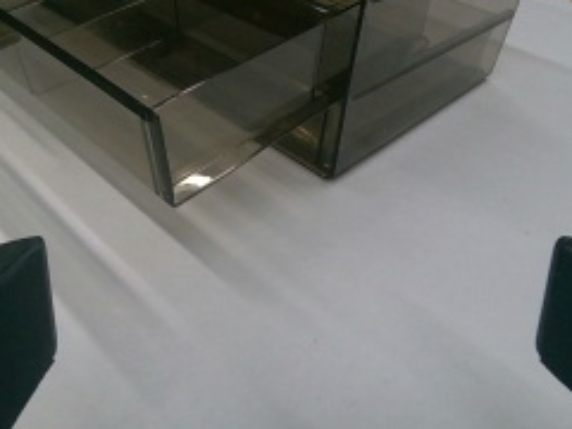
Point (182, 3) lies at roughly 217 millimeters from the camera.
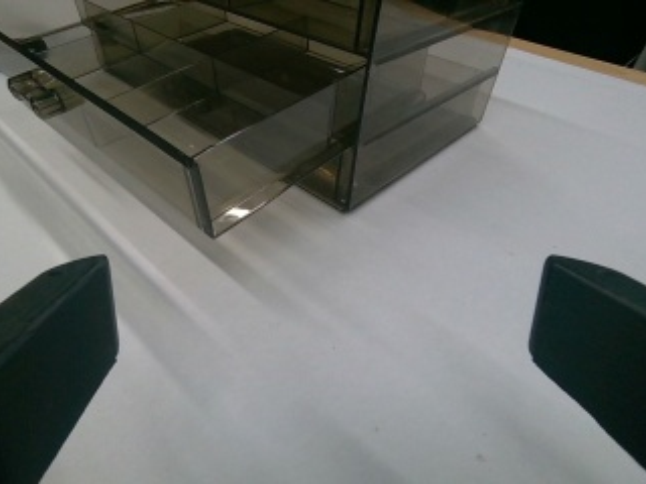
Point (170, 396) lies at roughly 134 millimeters from the camera.
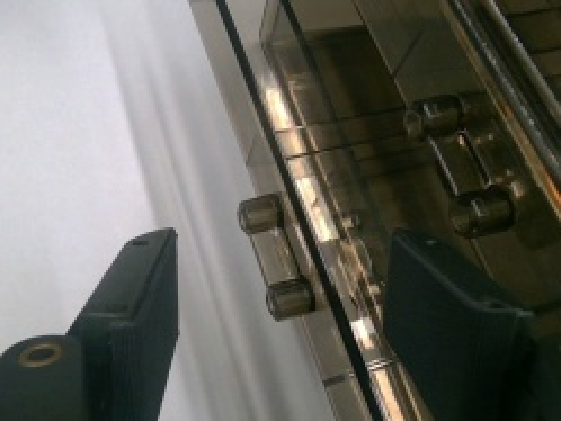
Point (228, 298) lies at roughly 180 millimeters from the camera.
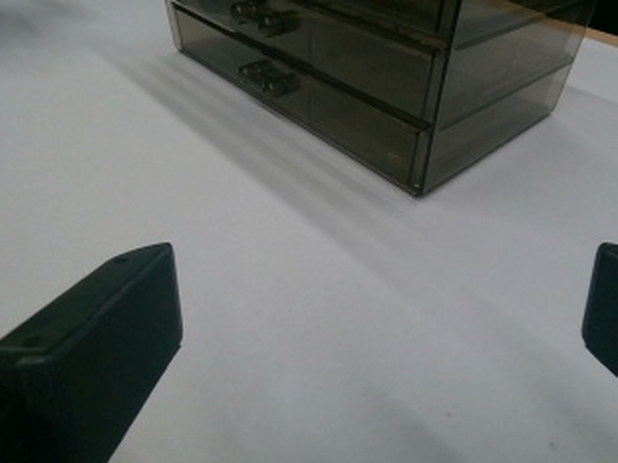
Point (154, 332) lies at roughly 78 millimeters from the camera.
